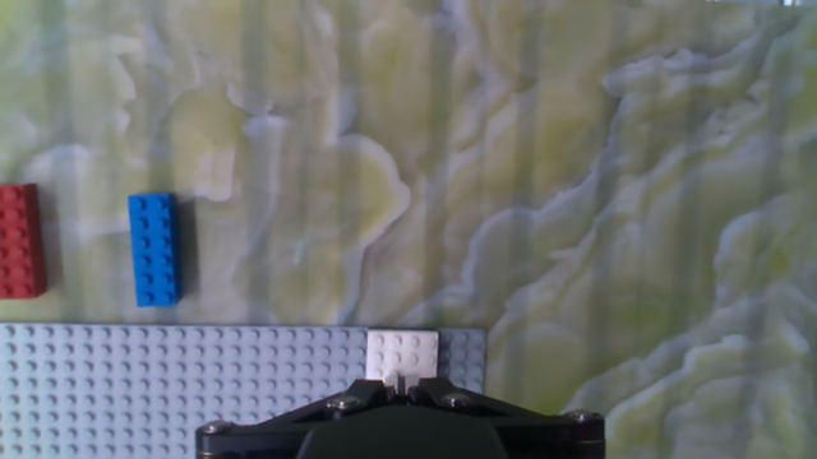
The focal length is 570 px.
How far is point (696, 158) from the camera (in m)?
0.269
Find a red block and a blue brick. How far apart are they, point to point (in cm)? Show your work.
Red block: pixel (23, 284), depth: about 23.8 cm
Blue brick: pixel (155, 222), depth: about 23.8 cm
Offset across the image: about 6.0 cm
Depth offset = 23.8 - 23.8 = 0.0 cm
Total distance = sqrt(offset across the image^2 + depth offset^2) = sqrt(6.0^2 + 0.0^2) = 6.0 cm
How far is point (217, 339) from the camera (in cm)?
25.7
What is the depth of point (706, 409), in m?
0.289
